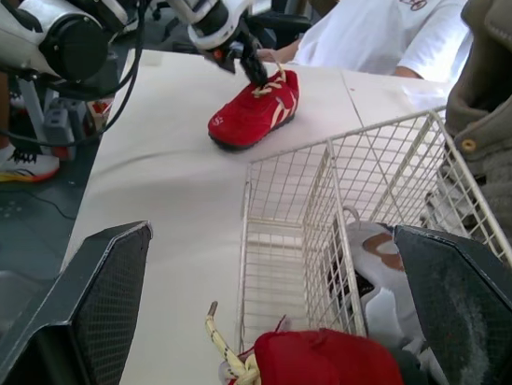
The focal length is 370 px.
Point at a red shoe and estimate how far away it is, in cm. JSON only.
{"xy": [260, 109], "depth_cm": 48.6}
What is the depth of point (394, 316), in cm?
19.5
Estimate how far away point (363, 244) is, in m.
0.252
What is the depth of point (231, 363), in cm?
16.8
